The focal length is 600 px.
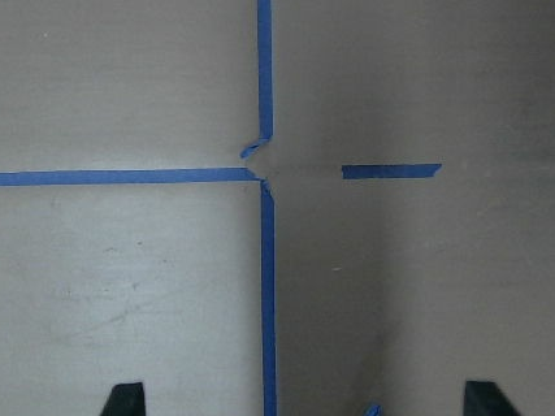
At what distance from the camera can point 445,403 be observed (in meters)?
0.49

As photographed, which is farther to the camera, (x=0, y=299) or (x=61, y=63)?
(x=0, y=299)

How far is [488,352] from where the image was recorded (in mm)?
483

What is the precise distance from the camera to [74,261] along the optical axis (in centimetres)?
45.4

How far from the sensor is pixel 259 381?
0.48 meters

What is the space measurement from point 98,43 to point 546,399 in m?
0.44

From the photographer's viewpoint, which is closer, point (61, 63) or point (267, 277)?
point (61, 63)

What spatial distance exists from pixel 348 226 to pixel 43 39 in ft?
0.86

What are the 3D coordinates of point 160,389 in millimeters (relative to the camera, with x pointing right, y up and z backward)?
(-92, -142, -476)

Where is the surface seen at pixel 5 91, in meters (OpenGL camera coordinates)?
(-0.198, 0.085, -0.429)

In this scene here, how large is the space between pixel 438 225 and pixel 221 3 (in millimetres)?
232

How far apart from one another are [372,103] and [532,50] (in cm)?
12.4

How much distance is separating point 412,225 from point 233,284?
0.472 ft

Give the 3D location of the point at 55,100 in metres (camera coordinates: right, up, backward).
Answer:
(-0.162, 0.078, -0.432)

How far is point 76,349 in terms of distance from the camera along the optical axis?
467 millimetres

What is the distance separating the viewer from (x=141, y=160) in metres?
0.44

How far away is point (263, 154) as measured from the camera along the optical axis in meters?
0.45

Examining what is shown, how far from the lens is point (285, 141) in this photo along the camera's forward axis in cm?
44.5

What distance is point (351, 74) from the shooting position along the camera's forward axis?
43.8 centimetres

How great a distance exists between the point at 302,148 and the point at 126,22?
157 millimetres
